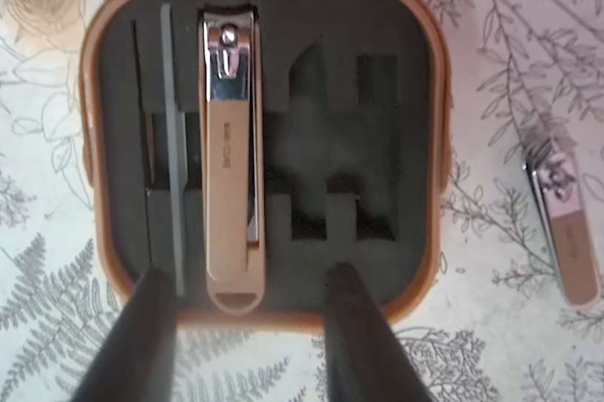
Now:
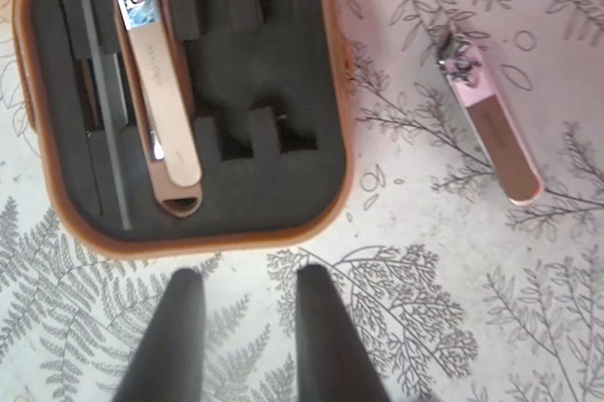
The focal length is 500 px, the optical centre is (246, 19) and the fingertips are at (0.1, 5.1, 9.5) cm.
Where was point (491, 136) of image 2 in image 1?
[567, 246]
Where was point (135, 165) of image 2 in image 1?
[195, 230]
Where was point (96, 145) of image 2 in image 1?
[155, 205]
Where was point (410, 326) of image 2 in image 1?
out of view
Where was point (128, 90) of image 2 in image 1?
[197, 153]
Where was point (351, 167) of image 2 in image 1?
[431, 267]
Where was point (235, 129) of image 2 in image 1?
[306, 204]
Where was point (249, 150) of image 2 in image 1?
[321, 230]
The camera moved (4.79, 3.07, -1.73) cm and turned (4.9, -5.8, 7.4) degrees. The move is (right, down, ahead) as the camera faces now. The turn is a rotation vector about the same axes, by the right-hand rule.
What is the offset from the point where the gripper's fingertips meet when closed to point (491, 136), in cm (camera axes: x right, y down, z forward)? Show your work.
In image 1: (567, 246)
Lens distortion: small
Without the rotation = (567, 246) rotated by (-4.9, 5.8, -7.4) degrees = (694, 268)
Disparity in x = 694 - 491 = 203 px
Pixels from centre = 694 - 246 = 448 px
Depth = (focal length * move right - pixels from centre * move ahead) / disparity = (500 * 4.79 - 448 * (-1.73)) / 203 = (2395 - (-775.04)) / 203 = 3170.04 / 203 = 15.6 cm
Right of the camera ≈ 7.7 cm
Down from the camera ≈ 3.4 cm
From the fingertips = (right, down, depth) - fingertips = (7.7, 3.4, 15.6) - (0.1, 5.1, 9.5) = (7.6, -1.7, 6.1) cm
If I closed now, would that point be between the fingertips? no
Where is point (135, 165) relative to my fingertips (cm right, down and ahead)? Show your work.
In image 1: (195, 230)
Lens distortion: small
Without the rotation = (195, 230) rotated by (-4.9, 5.8, -7.4) degrees = (276, 283)
Disparity in x = 276 - 135 = 141 px
Pixels from centre = 276 - 246 = 30 px
Depth = (focal length * move right - pixels from centre * move ahead) / disparity = (500 * 4.79 - 30 * (-1.73)) / 141 = (2395 - (-51.9)) / 141 = 2446.9 / 141 = 17.4 cm
Right of the camera ≈ -3.8 cm
Down from the camera ≈ 4.8 cm
From the fingertips = (right, down, depth) - fingertips = (-3.8, 4.8, 17.4) - (0.1, 5.1, 9.5) = (-3.9, -0.3, 7.9) cm
If I closed now, would that point be between the fingertips? no
